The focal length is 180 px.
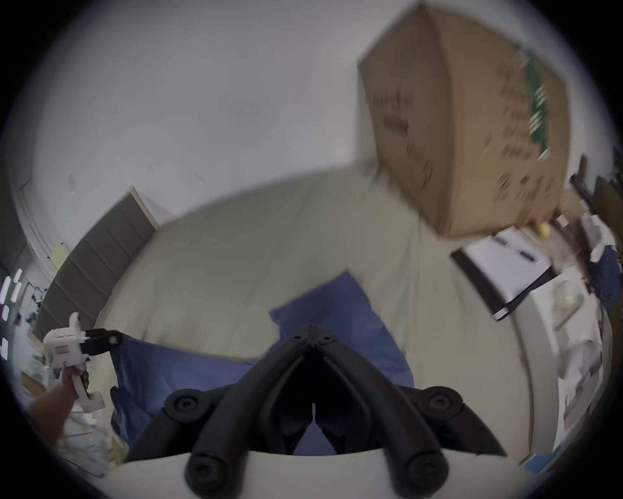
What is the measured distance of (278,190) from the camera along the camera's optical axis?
0.71m

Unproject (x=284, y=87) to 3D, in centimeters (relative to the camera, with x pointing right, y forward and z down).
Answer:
(-11.1, 57.0, -67.8)

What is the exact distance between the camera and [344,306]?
27.8 cm

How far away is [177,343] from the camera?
0.30 m

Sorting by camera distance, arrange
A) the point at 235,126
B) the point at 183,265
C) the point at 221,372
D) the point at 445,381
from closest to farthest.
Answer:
the point at 445,381
the point at 221,372
the point at 183,265
the point at 235,126

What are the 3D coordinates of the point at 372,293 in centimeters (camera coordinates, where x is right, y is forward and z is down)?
(10.2, 29.0, 7.3)

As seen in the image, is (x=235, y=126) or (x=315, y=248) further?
(x=235, y=126)

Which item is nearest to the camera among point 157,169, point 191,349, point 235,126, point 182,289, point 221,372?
point 221,372

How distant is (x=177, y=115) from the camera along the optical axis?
0.59 metres

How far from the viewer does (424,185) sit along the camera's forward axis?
1.181 feet

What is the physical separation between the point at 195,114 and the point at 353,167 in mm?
795

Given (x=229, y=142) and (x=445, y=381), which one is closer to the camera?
(x=445, y=381)

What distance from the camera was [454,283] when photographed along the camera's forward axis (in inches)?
9.97

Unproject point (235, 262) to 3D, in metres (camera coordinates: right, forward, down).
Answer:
(-0.193, 0.445, 0.031)

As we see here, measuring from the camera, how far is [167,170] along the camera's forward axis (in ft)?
2.61

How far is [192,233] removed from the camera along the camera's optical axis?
669 millimetres

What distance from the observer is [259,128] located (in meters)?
0.70

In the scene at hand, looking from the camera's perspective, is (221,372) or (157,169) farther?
(157,169)

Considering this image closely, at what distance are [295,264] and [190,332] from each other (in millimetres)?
279

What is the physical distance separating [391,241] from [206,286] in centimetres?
44.5

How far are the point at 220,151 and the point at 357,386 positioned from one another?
1001mm

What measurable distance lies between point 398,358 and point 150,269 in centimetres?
88.5

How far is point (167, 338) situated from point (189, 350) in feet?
0.32
